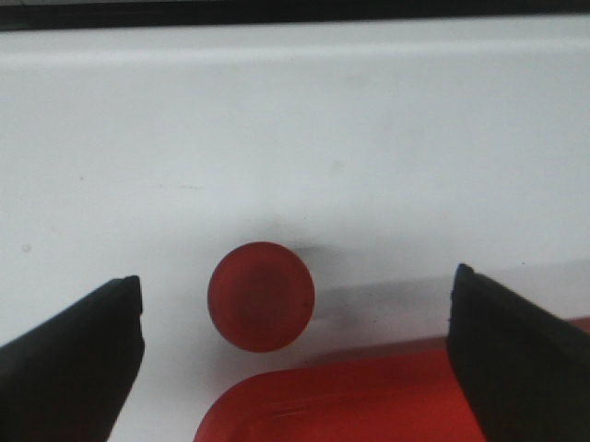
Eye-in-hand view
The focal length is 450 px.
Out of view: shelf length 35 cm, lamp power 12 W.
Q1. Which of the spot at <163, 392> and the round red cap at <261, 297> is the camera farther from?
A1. The spot at <163, 392>

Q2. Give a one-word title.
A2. Red

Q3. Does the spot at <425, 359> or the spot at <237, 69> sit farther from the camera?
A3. The spot at <237, 69>

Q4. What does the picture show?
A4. A small, round, dark red object sits on a white surface beside a larger bright red item, with two dark gripper fingers at the lower corners.

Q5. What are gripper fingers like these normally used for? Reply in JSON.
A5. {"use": "grasping and holding objects"}

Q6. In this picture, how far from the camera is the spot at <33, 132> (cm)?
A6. Roughly 23.9 centimetres

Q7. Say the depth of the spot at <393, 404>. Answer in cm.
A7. Roughly 22.7 centimetres

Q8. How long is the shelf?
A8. 35 cm

